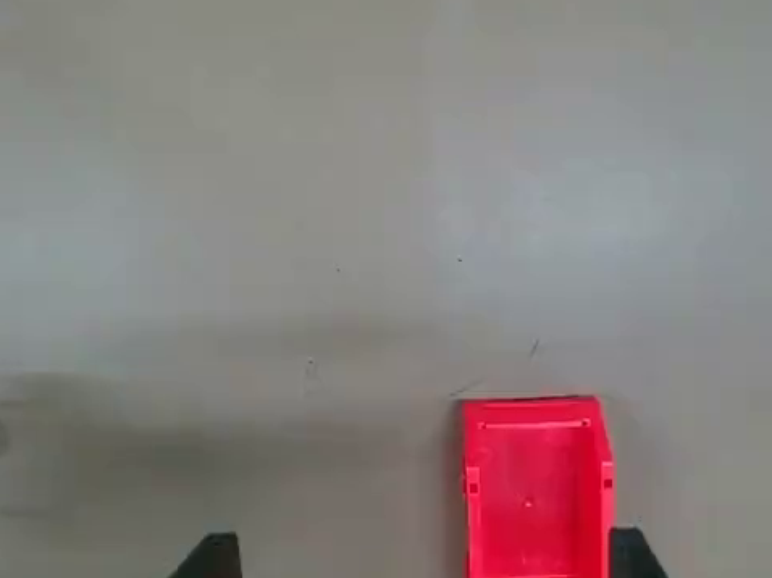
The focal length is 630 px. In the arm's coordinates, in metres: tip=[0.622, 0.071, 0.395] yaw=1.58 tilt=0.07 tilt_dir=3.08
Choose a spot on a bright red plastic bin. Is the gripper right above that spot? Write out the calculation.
Bright red plastic bin: pixel (538, 457)
Spot straight below the gripper: (453, 357)
Offset right in the image ≈ 0.072 m
Offset up in the image ≈ -0.087 m
Image right, in the arm's axes = (cos(yaw), sin(yaw)) = (cos(1.58), sin(1.58)) = (-0.009, 1.000)
Image up, in the arm's axes = (-sin(yaw), cos(yaw)) = (-1.000, -0.009)
Move = offset right · image right + offset up · image up = 0.072 · (-0.009, 1.000) + (-0.087) · (-1.000, -0.009) = (0.086, 0.073) m
New position = tip + move = (0.622, 0.071) + (0.086, 0.073) = (0.708, 0.144) m
Length of the move = √(0.086² + 0.073²) = 0.113 m
Lined up (within 0.02 m)? 0.113 ≥ 0.02, so no
